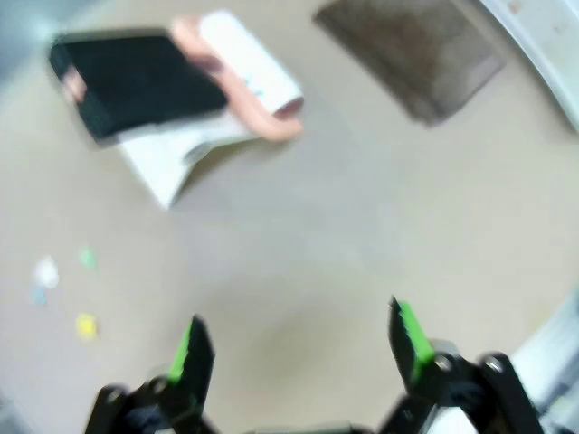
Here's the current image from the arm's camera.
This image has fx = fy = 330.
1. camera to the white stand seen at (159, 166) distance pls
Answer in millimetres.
240 millimetres
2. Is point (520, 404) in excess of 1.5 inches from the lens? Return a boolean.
True
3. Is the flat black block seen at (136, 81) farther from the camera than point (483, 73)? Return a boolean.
False
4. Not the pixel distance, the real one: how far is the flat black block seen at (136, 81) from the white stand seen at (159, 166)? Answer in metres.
0.106 metres
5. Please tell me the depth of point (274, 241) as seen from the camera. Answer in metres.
0.279 metres
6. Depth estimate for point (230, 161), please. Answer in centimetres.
27.6 centimetres
